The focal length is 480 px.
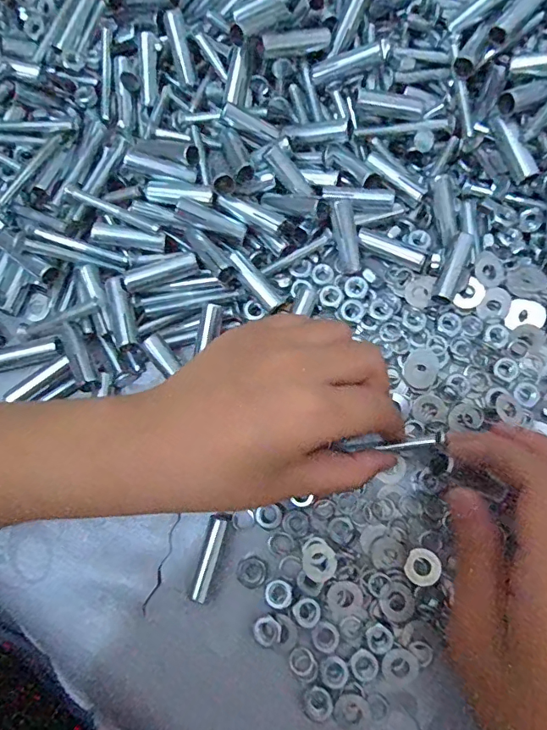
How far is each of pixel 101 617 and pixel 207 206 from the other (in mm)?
216

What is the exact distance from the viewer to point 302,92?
0.272 metres

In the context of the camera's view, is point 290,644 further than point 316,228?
No

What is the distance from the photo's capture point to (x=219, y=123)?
0.898ft

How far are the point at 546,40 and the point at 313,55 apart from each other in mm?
123

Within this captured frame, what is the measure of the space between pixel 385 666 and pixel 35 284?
26.7cm

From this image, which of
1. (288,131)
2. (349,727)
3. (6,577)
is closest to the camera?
(349,727)

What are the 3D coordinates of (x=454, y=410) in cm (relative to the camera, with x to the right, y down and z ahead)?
(9.3, 2.3, 24.7)

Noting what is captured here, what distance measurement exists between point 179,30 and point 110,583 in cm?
30.7

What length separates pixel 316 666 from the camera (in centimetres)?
21.9

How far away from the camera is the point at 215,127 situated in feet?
0.906

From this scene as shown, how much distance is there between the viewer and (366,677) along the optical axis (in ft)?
0.708

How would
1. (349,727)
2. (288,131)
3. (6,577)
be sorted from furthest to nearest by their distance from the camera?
(288,131)
(6,577)
(349,727)

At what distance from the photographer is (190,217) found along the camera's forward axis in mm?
262

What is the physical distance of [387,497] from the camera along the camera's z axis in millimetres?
240

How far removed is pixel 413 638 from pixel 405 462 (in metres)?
0.080

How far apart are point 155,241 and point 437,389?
0.562ft

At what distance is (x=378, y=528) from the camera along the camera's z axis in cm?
23.5

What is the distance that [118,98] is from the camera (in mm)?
297

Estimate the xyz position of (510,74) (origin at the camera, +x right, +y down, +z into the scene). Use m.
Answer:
(0.125, -0.153, 0.252)

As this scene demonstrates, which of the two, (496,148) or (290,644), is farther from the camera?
(496,148)

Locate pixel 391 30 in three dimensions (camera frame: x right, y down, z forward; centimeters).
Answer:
(6.8, -19.4, 27.7)

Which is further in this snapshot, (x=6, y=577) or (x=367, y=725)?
(x=6, y=577)
